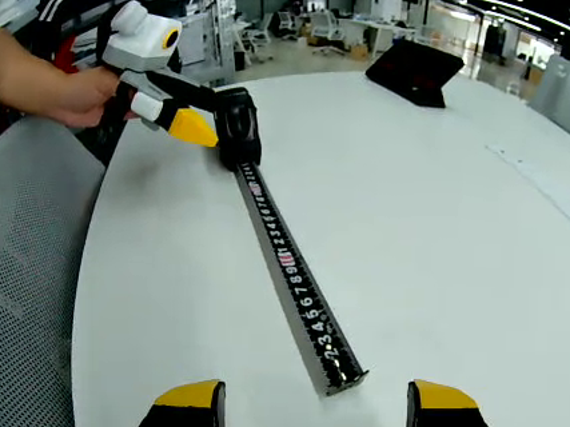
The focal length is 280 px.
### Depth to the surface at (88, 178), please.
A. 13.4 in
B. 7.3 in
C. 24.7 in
A

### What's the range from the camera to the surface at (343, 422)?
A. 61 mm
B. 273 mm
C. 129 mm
C

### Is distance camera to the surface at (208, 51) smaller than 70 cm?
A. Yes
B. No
B

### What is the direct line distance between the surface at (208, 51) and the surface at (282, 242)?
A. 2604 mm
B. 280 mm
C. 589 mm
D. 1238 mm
D

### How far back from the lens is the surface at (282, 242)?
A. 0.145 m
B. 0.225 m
B

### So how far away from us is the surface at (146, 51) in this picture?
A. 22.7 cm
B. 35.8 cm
A

